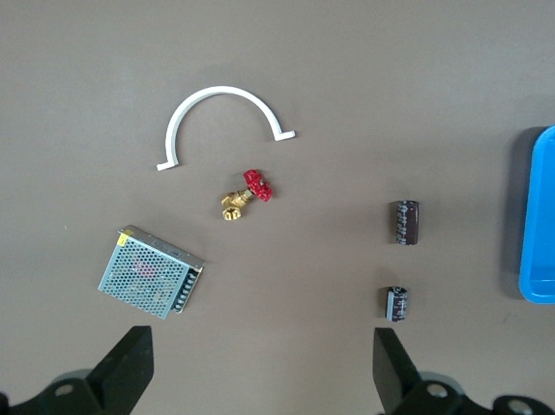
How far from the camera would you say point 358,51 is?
512 millimetres

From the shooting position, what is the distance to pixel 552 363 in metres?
0.598

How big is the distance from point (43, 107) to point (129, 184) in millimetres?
162

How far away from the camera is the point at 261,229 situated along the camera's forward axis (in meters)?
0.569

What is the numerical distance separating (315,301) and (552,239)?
14.63 inches

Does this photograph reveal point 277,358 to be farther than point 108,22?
Yes

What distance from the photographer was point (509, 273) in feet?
1.867

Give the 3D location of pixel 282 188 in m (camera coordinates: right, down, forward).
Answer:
(0.008, -0.028, 0.555)

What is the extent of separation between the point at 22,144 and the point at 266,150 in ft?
1.178

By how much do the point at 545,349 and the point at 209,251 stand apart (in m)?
0.565

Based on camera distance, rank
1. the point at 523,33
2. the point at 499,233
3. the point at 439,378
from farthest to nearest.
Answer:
the point at 439,378
the point at 499,233
the point at 523,33

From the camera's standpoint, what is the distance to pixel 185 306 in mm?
599

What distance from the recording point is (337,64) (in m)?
0.516

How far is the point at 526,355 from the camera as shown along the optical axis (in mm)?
597

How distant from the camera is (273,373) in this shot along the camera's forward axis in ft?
2.032

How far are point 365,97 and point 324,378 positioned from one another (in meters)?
0.452

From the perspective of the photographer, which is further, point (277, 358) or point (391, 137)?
point (277, 358)

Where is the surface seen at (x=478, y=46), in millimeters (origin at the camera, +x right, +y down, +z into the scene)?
(276, -222, 505)

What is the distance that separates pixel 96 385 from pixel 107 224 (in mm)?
504

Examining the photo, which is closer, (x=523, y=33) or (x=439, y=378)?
(x=523, y=33)

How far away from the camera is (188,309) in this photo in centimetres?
60.1

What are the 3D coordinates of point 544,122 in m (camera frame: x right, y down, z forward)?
(0.382, -0.122, 0.521)

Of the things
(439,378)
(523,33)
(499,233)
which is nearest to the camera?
(523,33)
